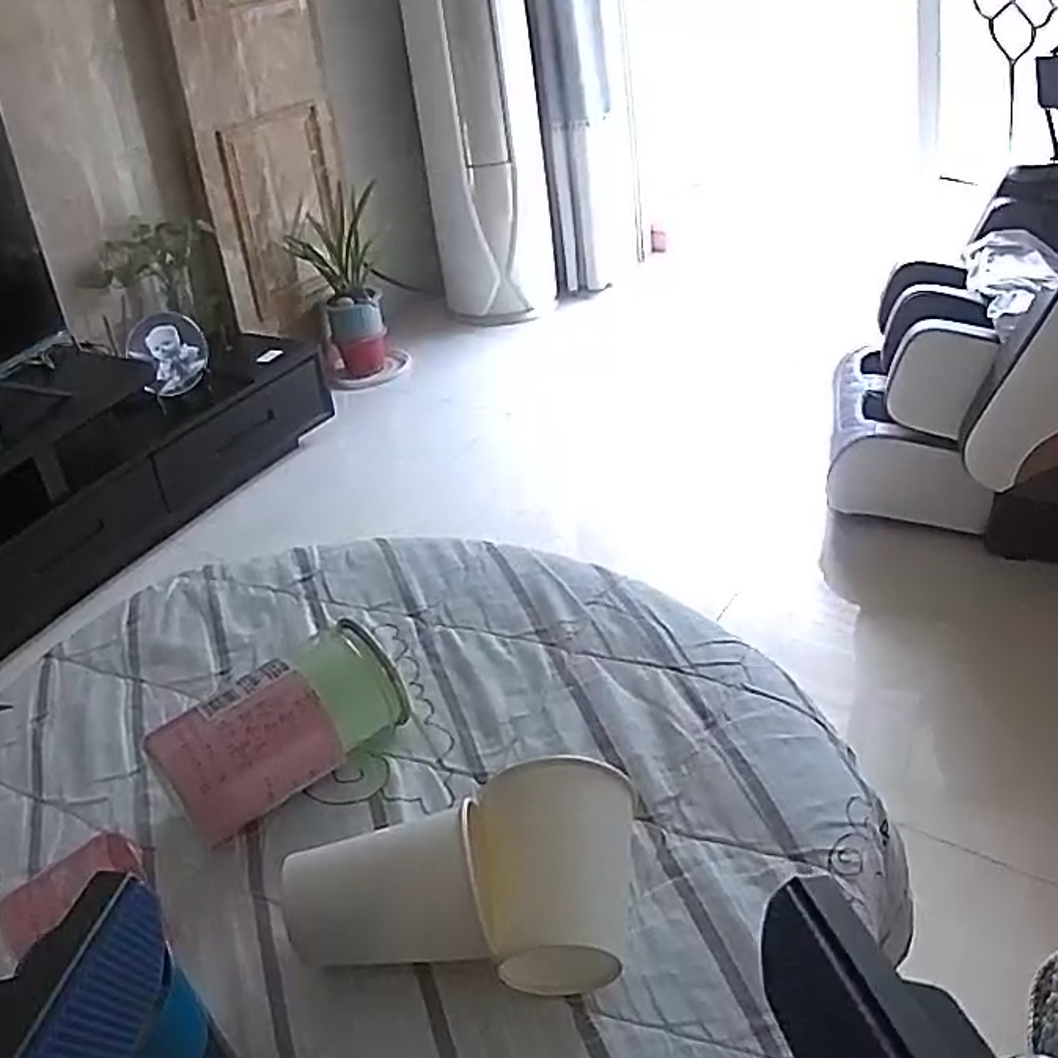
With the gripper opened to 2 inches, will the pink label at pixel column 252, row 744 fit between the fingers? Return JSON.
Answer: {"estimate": false}
